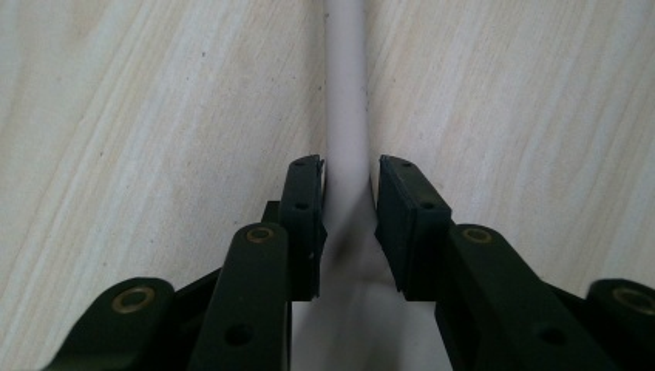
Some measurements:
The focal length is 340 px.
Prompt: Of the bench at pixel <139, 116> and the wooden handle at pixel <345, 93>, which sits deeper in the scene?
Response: the bench

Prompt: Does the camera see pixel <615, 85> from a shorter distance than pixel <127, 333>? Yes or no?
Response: no

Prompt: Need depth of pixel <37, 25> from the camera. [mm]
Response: 119 millimetres

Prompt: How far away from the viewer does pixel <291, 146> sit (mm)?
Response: 118 millimetres

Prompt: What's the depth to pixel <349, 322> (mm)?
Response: 100 millimetres

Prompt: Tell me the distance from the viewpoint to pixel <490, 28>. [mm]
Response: 120 millimetres

